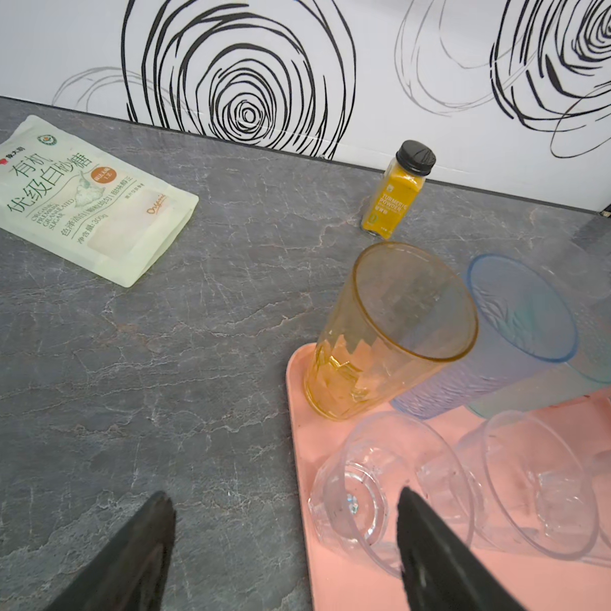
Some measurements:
If the pale pouch @ (x=74, y=200) tows the yellow bottle @ (x=413, y=162) behind it, which way is the pair heading in the image, left or right? Format: JSON
Answer:
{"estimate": "left"}
Trimming one side off the image so that the pale pouch @ (x=74, y=200) is cut out, which side goes, the right or left? Format: JSON
Answer:
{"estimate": "left"}
After spinning the image half a turn, is the yellow bottle @ (x=413, y=162) on the right-hand side? Format: JSON
Answer:
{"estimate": "no"}
Someone directly behind the camera, looking where it looks, wants to face the pink tray @ (x=546, y=584). Should they turn right or left? Format: JSON
Answer:
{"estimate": "right"}
